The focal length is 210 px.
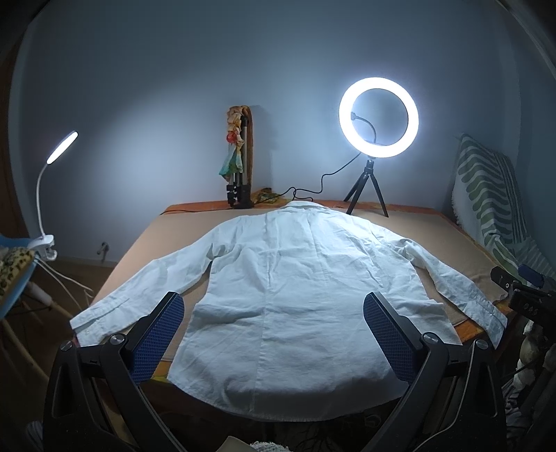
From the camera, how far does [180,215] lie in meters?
0.659

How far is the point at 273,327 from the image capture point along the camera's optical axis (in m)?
0.301

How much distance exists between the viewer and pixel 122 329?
0.269 metres

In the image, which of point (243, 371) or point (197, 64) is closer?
point (243, 371)

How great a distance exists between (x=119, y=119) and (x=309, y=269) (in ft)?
2.699

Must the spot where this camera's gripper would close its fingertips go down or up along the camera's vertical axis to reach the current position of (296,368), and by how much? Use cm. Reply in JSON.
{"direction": "down", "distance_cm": 14.9}

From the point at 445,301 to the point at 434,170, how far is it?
642 mm

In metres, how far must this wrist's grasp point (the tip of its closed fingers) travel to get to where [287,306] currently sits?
0.226

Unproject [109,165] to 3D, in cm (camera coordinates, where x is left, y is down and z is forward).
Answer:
(66.3, -26.3, 64.8)

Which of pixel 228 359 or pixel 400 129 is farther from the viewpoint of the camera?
pixel 400 129

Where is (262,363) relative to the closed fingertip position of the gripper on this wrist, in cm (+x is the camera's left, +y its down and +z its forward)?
(1.7, 14.1, 11.7)

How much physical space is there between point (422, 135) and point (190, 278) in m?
0.904

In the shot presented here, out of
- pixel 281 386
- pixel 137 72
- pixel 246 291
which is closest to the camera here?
pixel 281 386

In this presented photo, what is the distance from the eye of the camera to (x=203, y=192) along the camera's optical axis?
2.413 feet

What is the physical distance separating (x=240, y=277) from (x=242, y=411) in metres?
0.245

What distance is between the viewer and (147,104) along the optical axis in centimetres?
55.4

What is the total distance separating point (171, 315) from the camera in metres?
0.094

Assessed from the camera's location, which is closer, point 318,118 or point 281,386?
point 281,386

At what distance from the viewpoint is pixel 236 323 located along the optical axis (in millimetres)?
302

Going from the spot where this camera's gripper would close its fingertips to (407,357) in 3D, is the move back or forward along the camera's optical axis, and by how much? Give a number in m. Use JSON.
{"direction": "back", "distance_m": 0.068}

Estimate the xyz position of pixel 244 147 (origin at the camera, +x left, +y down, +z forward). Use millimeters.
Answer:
(93, -253, 621)

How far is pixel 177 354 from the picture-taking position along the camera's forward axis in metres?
0.250

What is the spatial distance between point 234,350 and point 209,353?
3.6 centimetres

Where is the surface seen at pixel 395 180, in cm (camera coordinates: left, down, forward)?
(-47.6, -19.6, 73.7)

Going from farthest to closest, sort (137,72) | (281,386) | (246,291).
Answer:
1. (137,72)
2. (246,291)
3. (281,386)

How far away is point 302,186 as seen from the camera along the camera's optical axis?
29.03 inches

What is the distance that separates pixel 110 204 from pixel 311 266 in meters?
0.863
